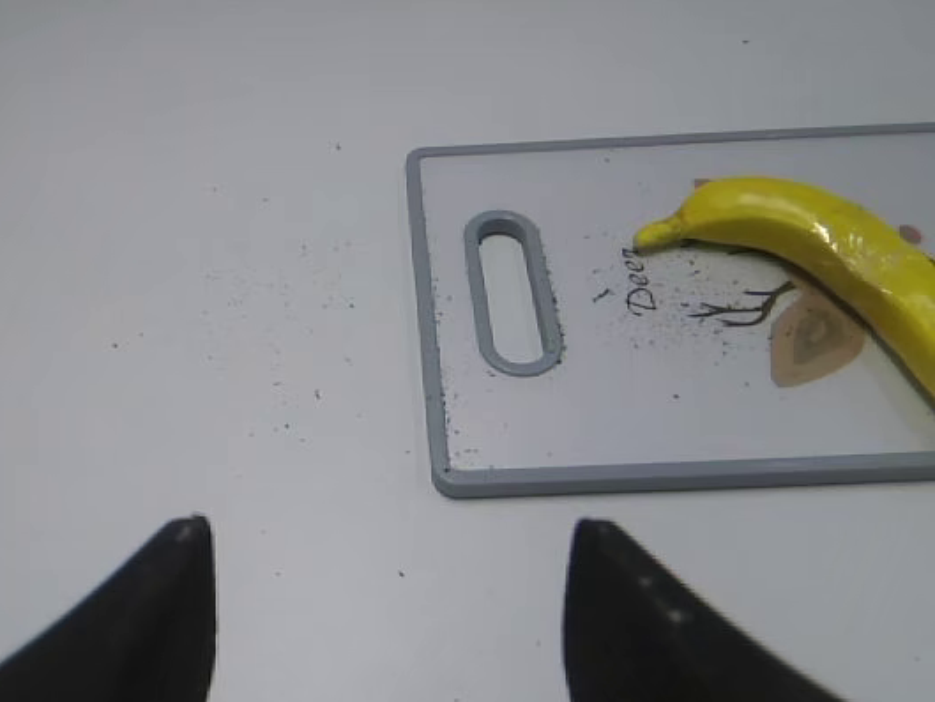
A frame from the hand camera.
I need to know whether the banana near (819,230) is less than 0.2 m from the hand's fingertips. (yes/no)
no
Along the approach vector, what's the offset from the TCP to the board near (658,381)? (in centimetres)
26.7
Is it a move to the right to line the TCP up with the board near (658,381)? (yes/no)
yes
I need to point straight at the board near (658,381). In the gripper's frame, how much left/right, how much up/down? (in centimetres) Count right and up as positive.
[12.5, -7.8]
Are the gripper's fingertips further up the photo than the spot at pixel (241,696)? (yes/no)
yes
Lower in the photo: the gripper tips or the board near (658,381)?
the gripper tips
